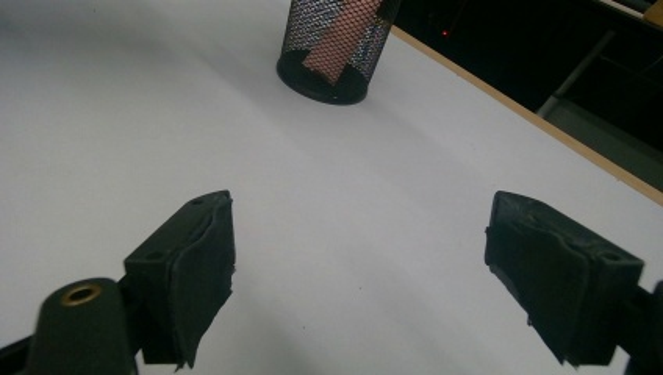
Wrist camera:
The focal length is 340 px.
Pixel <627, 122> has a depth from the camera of 4 feet.
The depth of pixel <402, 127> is 1 foot.
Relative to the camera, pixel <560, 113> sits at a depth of 5 feet.
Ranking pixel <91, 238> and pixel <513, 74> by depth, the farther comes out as pixel <513, 74>.
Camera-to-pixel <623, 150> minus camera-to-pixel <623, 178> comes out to 3 feet.
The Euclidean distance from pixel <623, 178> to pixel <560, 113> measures 4 feet.
